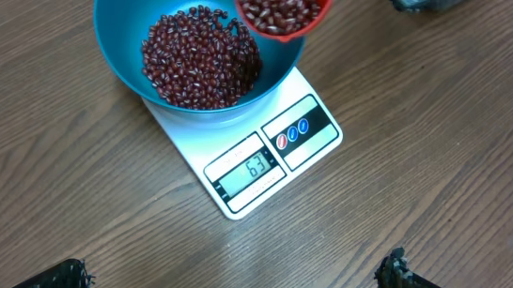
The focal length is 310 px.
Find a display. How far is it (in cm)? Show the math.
Pixel: (244, 174)
Opposite edges: (225, 189), (265, 159)
Size in pixels = sqrt((265 - 225)^2 + (189 - 159)^2) = 50 px
Actual size ≈ 5.1 cm
Distance = focal length * actual size / size in pixels = 310 * 5.1 / 50 = 31.6 cm
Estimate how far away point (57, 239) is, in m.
0.29
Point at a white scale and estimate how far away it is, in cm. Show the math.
Pixel: (248, 146)
Opposite edges: (188, 162), (305, 79)
Size in pixels = sqrt((305 - 188)^2 + (162 - 79)^2) = 143 px
Actual size ≈ 15.1 cm
Distance = focal length * actual size / size in pixels = 310 * 15.1 / 143 = 32.7 cm
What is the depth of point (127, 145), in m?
0.32
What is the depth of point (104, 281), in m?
0.29
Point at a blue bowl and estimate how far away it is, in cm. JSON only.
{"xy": [125, 18], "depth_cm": 26.3}
